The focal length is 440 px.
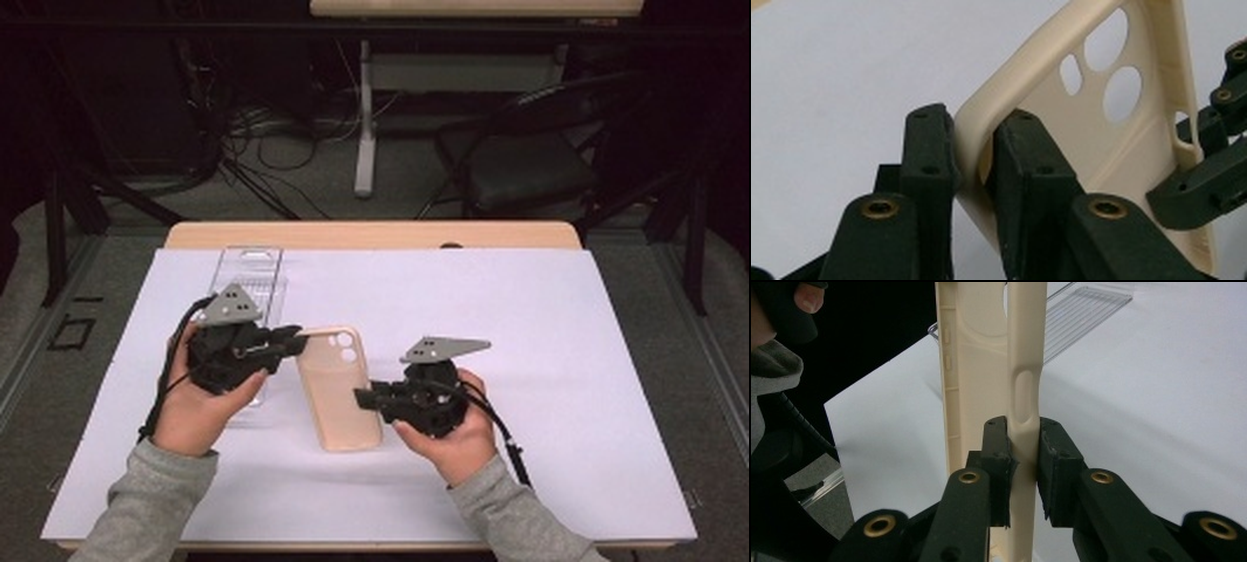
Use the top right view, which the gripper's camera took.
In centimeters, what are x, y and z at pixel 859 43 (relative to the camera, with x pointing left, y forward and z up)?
(12.1, 37.1, 8.4)

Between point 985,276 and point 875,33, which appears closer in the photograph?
point 985,276

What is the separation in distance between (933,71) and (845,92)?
0.239ft

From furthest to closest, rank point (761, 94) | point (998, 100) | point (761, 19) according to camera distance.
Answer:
point (761, 19), point (761, 94), point (998, 100)

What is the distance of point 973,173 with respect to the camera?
107 mm

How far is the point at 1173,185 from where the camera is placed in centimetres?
16.9

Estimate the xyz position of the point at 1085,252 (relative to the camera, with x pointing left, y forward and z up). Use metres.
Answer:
(-0.014, 0.073, -0.018)

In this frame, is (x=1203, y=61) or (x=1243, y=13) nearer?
(x=1203, y=61)

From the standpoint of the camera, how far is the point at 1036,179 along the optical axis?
0.082 m

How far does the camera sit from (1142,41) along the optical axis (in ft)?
0.545

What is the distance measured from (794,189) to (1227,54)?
9.99 inches

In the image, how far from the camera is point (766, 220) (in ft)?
0.861

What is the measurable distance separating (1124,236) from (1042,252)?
20 millimetres

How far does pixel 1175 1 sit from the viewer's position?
149 millimetres

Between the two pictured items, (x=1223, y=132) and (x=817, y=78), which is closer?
(x=1223, y=132)

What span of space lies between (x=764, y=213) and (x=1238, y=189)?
255mm

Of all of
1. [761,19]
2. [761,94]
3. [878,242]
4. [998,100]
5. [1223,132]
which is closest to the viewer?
[878,242]

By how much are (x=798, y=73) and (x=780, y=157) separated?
82 millimetres

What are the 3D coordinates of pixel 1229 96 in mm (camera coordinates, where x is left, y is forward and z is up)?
(-90, 187, 17)

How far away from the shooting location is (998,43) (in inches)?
15.48

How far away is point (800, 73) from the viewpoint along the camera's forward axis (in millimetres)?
340

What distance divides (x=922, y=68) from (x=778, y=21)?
143mm

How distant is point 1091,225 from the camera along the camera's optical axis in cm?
7.3
